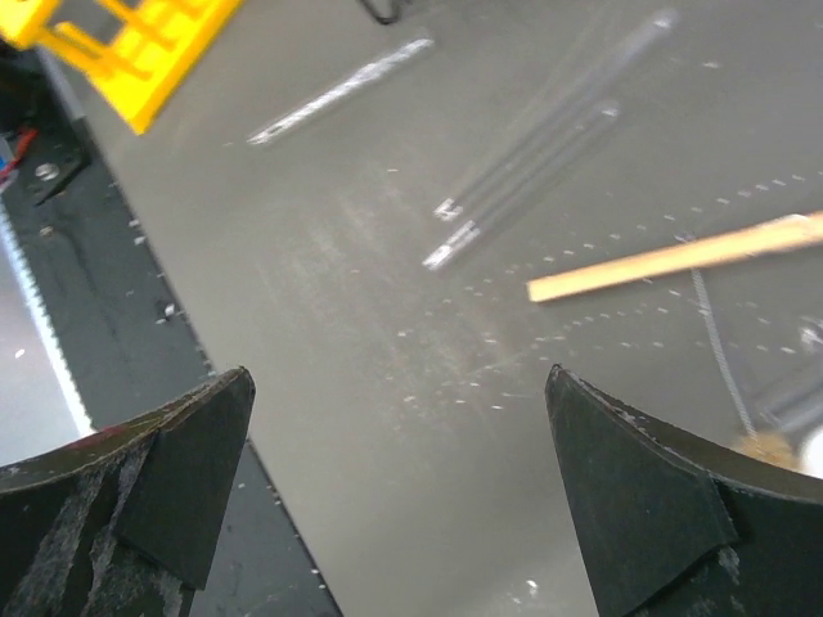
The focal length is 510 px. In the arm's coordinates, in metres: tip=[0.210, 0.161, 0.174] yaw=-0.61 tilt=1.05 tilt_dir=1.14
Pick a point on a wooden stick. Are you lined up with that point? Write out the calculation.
Wooden stick: at (790, 232)
Spot straight below the gripper: (483, 385)
Gap right in the picture ~ 0.158 m
Gap up in the picture ~ 0.075 m
Picture right, in the arm's axes = (cos(yaw), sin(yaw)) = (cos(-0.61), sin(-0.61)) = (0.820, -0.573)
Picture up, in the arm's axes = (-sin(yaw), cos(yaw)) = (0.573, 0.820)
Move = gap right * picture right + gap up * picture up = 0.158 * (0.820, -0.573) + 0.075 * (0.573, 0.820) = (0.173, -0.029) m
New position = tip + move = (0.210, 0.161) + (0.173, -0.029) = (0.383, 0.132) m
Length of the move = sqrt(0.173**2 + (-0.029)**2) = 0.175 m
Lined up (within 0.02 m)? 0.175 >= 0.02, so no
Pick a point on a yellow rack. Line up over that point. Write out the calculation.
Yellow rack: at (135, 70)
Spot straight below the gripper: (483, 385)
Gap right in the picture ~ -0.278 m
Gap up in the picture ~ 0.255 m
Picture right, in the arm's axes = (cos(yaw), sin(yaw)) = (cos(-0.61), sin(-0.61)) = (0.820, -0.573)
Picture up, in the arm's axes = (-sin(yaw), cos(yaw)) = (0.573, 0.820)
Move = gap right * picture right + gap up * picture up = -0.278 * (0.820, -0.573) + 0.255 * (0.573, 0.820) = (-0.082, 0.368) m
New position = tip + move = (0.210, 0.161) + (-0.082, 0.368) = (0.128, 0.529) m
Length of the move = sqrt((-0.082)**2 + 0.368**2) = 0.377 m
Lined up to begin with (within 0.02 m)? 0.377 >= 0.02, so no
